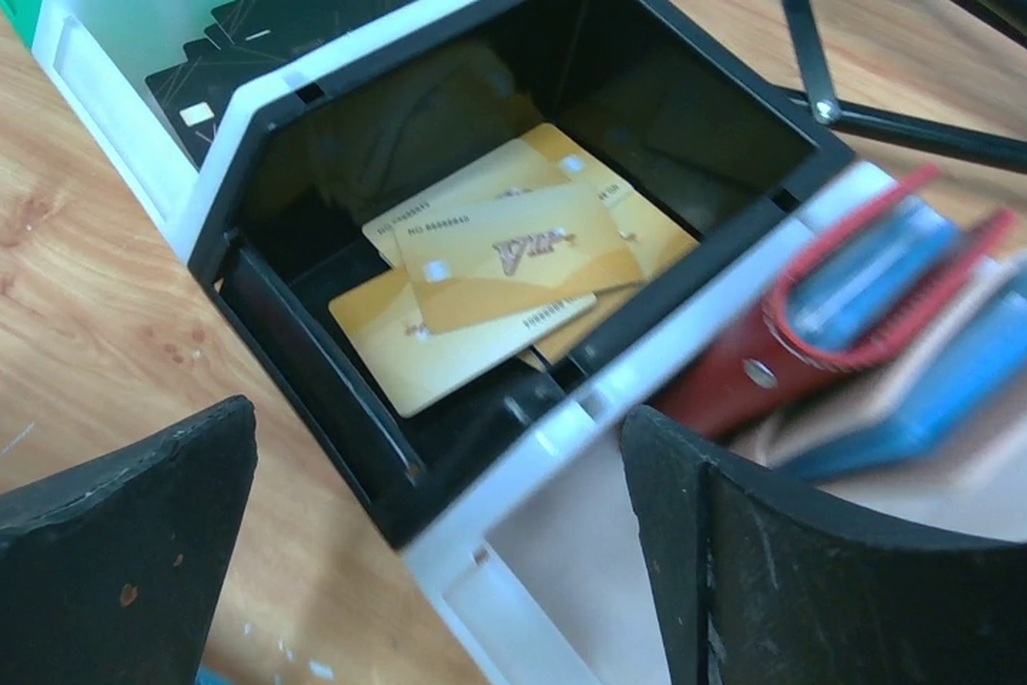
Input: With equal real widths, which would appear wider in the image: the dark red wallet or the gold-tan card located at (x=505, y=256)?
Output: the dark red wallet
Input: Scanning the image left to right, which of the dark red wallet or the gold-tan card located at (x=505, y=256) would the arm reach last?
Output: the dark red wallet
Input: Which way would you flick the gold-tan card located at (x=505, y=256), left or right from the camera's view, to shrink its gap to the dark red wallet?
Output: right
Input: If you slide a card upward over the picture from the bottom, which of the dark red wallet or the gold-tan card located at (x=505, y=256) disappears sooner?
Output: the dark red wallet
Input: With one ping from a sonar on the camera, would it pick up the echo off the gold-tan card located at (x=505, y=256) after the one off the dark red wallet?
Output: yes
